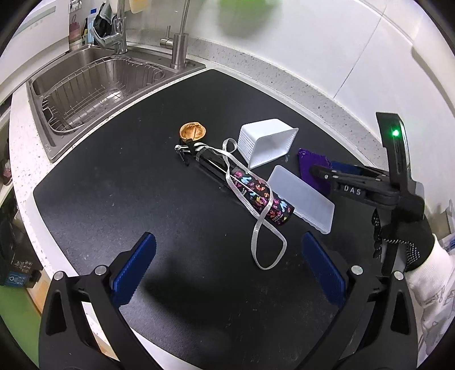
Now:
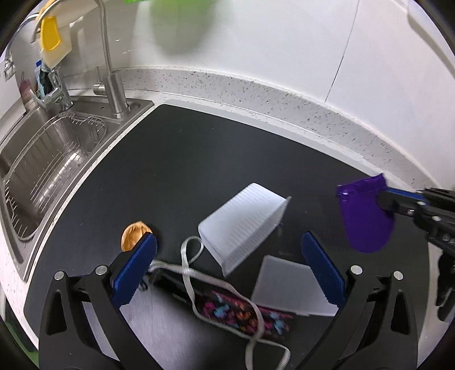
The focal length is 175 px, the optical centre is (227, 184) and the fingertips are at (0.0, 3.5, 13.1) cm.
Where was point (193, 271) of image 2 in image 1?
[230, 155]
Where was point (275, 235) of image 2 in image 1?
[283, 159]
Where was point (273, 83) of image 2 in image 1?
[298, 75]
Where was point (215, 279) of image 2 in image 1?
[243, 165]
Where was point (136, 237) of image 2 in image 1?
[190, 132]
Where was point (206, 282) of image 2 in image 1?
[237, 164]
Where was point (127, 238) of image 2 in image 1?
[185, 129]
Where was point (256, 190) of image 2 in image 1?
[278, 121]
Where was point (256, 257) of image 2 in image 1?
[270, 166]
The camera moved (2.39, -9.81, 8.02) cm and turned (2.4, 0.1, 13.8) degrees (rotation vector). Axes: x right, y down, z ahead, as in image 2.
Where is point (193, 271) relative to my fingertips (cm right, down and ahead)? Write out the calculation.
Same point in image 1: (230, 155)
Lens distortion: too large to triangulate
Depth by eye ≈ 12.9 cm
Right of the camera ≈ -2.7 cm
Down from the camera ≈ 7.1 cm
From the fingertips = (right, down, depth) − fingertips = (-2.7, 7.1, 12.9) − (0.0, 3.5, 13.1) = (-2.7, 3.6, -0.2) cm
Between the fingers? no
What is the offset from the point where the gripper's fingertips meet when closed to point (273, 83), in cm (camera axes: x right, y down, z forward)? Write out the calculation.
Same point in image 1: (298, 75)
Lens distortion: too large to triangulate
Depth by eye ≈ 25.8 cm
Right of the camera ≈ 7.9 cm
Down from the camera ≈ -17.2 cm
From the fingertips = (right, down, depth) − fingertips = (7.9, -17.2, 25.8) − (0.0, 3.5, 13.1) = (7.9, -20.7, 12.7) cm
Between the fingers? no
